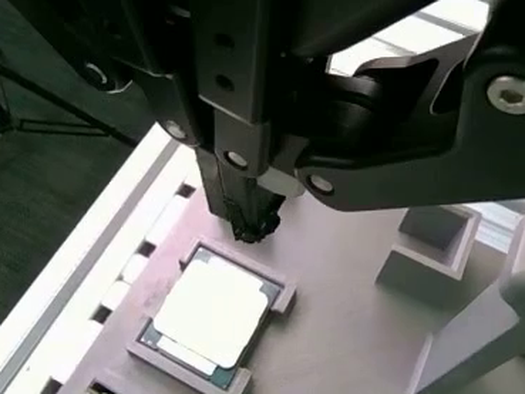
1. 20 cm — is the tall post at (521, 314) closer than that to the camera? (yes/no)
yes
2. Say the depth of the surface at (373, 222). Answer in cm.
about 30.6 cm
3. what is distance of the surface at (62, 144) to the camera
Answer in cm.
about 134.3 cm
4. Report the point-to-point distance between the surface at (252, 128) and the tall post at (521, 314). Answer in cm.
about 9.8 cm
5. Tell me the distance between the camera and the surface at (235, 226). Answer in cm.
about 17.3 cm
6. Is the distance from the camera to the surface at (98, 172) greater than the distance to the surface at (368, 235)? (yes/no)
yes
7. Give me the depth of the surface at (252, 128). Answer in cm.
about 10.8 cm
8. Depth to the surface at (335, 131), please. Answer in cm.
about 11.1 cm
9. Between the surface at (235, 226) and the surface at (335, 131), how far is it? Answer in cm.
about 7.0 cm
